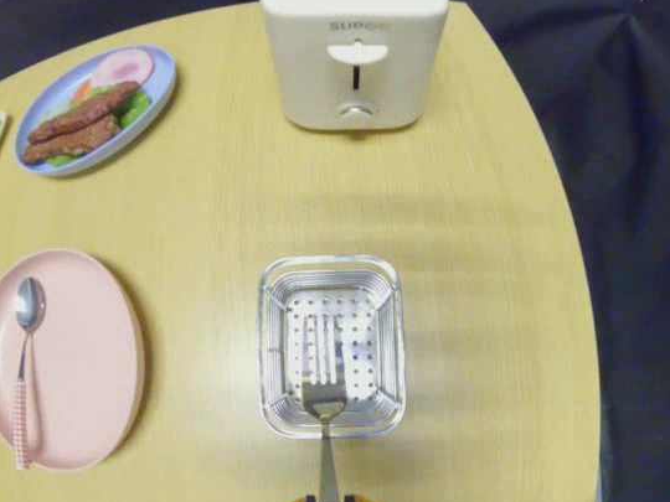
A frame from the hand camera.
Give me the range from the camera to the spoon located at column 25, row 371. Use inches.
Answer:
10.6 in from the camera.
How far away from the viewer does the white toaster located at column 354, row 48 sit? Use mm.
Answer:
Looks like 236 mm.
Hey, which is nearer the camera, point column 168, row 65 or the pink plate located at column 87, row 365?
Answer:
It's the pink plate located at column 87, row 365.
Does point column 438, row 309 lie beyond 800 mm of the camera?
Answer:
no
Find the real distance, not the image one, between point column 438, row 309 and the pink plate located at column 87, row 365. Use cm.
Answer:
Roughly 29.7 cm.
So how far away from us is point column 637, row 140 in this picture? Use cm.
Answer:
Around 57.7 cm.
